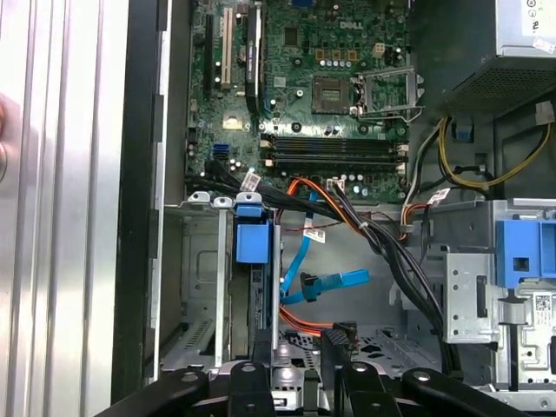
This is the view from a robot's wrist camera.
camera to point 447,249 longer than camera to the disk at 254,241?
=> Yes.
is point 515,61 closer than 61 cm to the camera
=> Yes.
Is point 43,56 more distant from the camera than 16 cm?
=> Yes.
